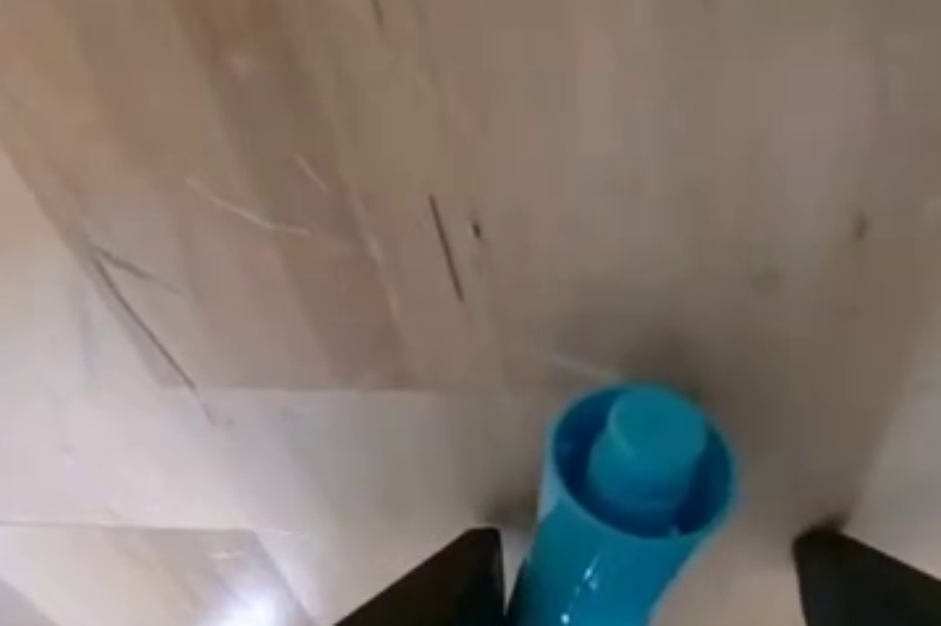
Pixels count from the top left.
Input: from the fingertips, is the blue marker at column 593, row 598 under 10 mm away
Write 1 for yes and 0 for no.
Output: 0
